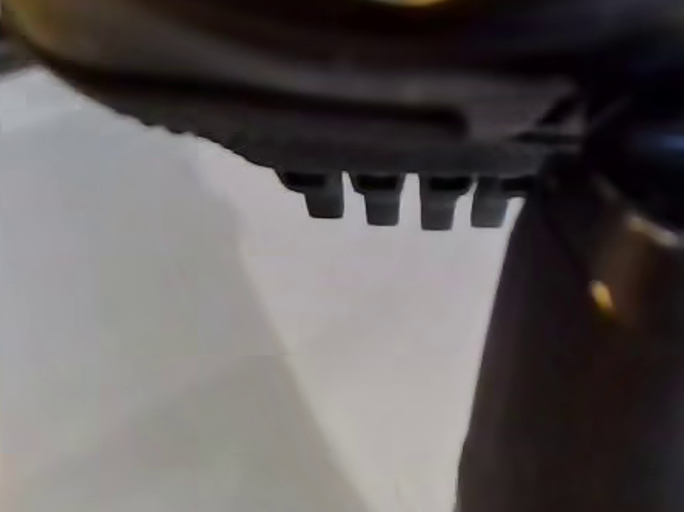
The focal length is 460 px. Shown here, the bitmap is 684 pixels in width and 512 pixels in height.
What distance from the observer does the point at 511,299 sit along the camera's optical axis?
6.2 cm

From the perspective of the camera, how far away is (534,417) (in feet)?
0.19

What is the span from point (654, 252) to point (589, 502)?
0.03 metres

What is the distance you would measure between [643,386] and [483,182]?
4.4 cm

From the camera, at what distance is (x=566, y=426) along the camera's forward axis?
5.4 cm

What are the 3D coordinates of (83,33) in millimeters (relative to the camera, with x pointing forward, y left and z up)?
(53, 27, 23)

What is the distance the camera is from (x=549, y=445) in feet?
0.18

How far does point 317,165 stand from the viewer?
76mm

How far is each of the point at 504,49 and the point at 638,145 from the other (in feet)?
0.06

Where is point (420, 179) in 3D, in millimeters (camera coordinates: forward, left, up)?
(87, -15, 15)

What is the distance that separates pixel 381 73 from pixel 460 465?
0.217ft

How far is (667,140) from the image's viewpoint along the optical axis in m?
0.05

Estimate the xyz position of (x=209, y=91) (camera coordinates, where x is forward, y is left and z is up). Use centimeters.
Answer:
(5.7, 1.5, 1.9)

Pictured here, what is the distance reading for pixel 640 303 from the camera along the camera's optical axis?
0.147ft

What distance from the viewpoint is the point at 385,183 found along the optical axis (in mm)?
99

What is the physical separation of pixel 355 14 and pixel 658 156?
0.04 m

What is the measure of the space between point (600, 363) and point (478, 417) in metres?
0.03

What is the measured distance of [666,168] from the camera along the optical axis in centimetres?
4.6
